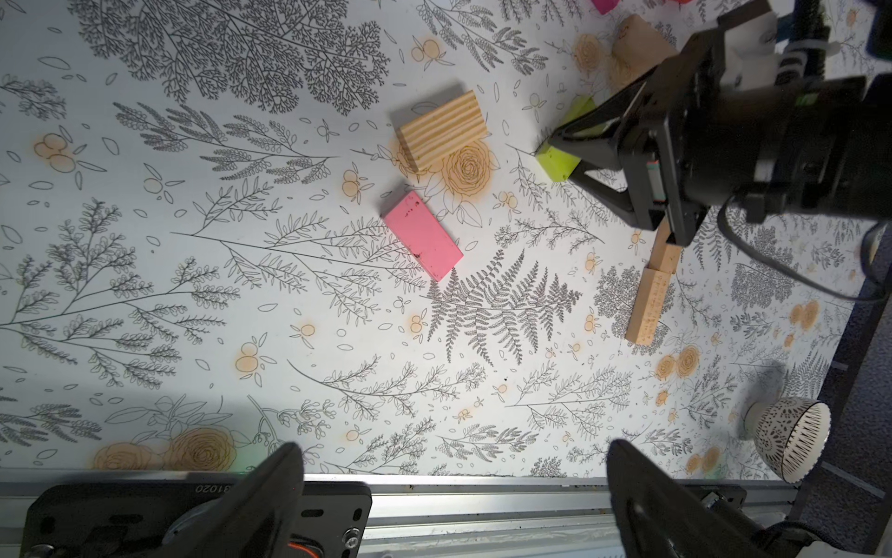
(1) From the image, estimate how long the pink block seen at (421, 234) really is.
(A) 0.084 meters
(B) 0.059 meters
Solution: B
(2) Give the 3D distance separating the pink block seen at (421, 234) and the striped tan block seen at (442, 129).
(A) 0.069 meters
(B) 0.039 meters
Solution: A
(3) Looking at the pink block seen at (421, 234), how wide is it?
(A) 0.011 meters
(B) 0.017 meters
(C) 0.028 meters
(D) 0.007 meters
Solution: C
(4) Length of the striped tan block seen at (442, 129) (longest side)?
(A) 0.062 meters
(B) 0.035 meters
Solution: A
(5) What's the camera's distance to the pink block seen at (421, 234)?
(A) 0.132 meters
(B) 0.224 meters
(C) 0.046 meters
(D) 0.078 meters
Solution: B
